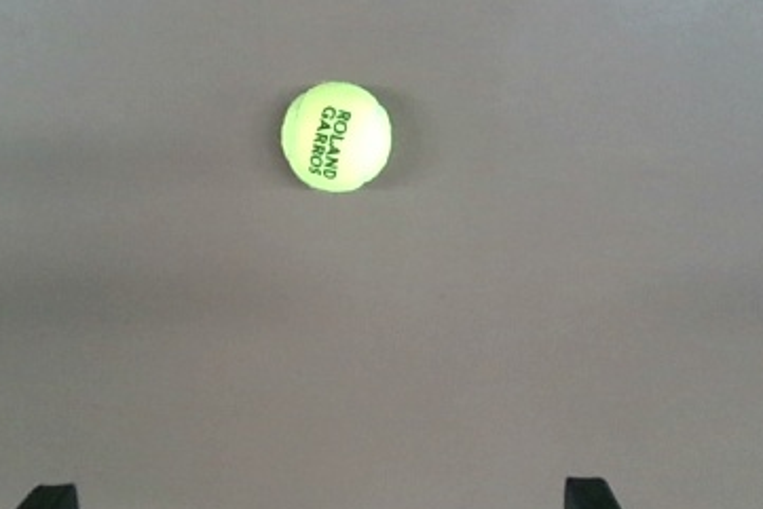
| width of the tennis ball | 0.066 m |
